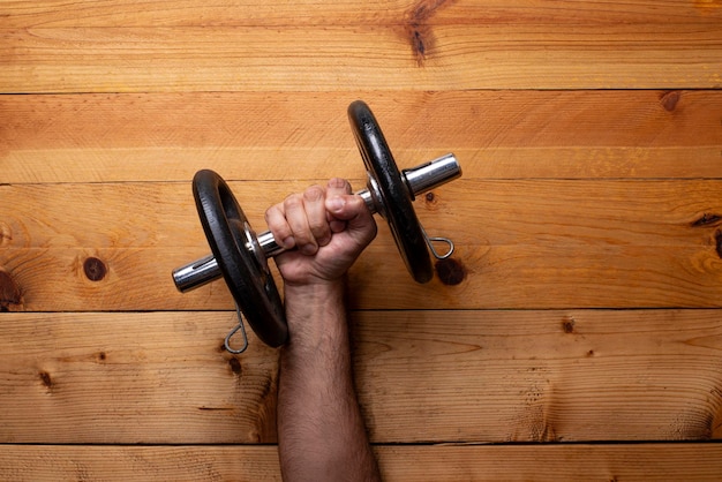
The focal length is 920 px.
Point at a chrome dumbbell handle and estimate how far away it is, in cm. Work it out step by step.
Location: (369, 197)
Edges: (175, 283), (457, 163)
Apparent size = sqrt((457 - 175)^2 + (283 - 163)^2) = 306 px
Physical size: about 36.1 cm
Distance = focal length * physical size / apparent size = 920 * 36.1 / 306 = 108.5 cm
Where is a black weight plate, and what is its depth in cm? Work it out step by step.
Location: (392, 190)
Edges: (355, 103), (427, 280)
Apparent size = sqrt((427 - 355)^2 + (280 - 103)^2) = 191 px
Physical size: about 21.2 cm
Distance = focal length * physical size / apparent size = 920 * 21.2 / 191 = 102.1 cm
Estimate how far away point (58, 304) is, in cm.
126.6
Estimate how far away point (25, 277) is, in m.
1.27
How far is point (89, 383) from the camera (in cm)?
126.2
